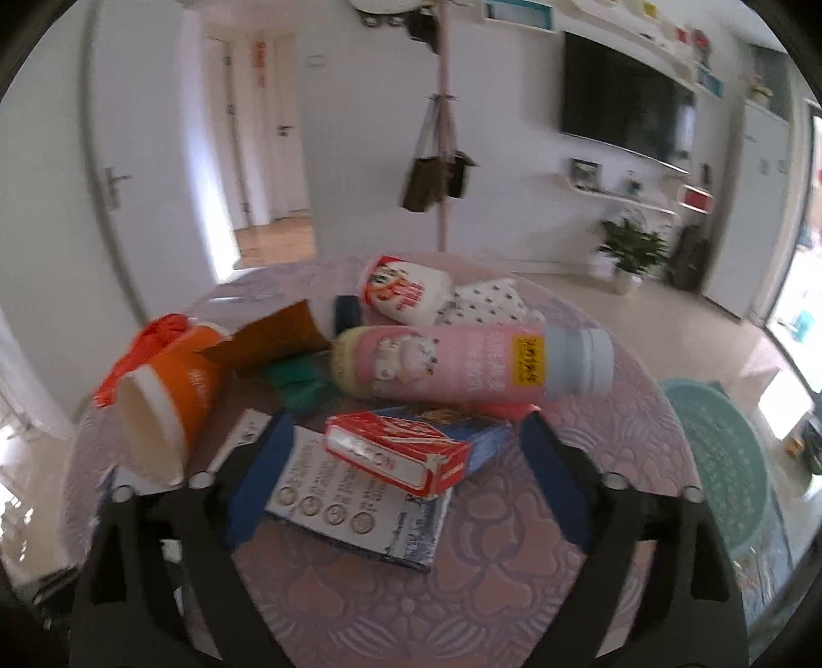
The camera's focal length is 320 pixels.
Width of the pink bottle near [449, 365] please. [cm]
Approximately 4.3 centimetres.
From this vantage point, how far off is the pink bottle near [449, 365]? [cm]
That's 17.3 centimetres.
